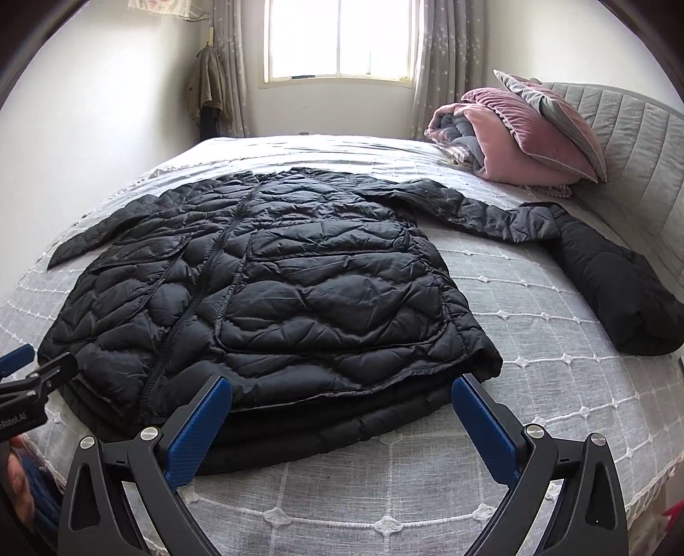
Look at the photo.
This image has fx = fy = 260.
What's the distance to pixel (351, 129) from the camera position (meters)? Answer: about 2.133m
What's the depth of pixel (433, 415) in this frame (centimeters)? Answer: about 19.9cm
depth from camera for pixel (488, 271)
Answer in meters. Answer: about 0.353m
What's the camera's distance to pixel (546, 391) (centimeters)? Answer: about 20.2cm
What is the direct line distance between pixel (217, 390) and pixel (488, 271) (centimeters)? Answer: about 38.1cm
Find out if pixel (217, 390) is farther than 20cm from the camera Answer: no
